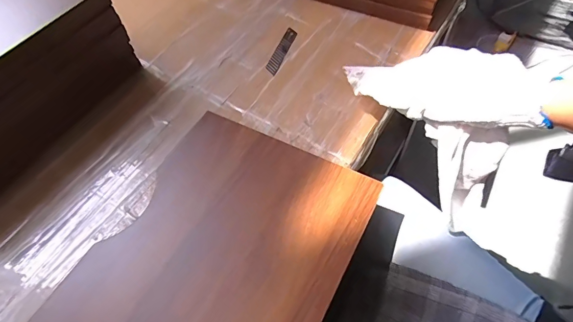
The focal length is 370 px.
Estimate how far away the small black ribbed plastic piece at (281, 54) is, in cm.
54.9
